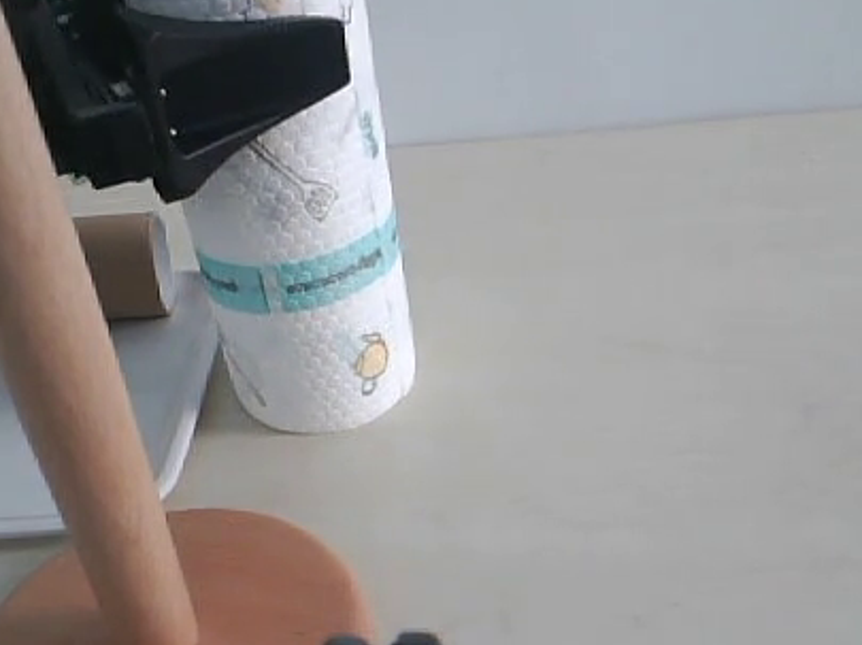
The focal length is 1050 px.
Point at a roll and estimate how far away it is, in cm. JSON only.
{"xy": [294, 230], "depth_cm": 38.3}
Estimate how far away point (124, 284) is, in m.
0.495
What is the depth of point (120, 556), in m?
0.282
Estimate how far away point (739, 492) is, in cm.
37.6
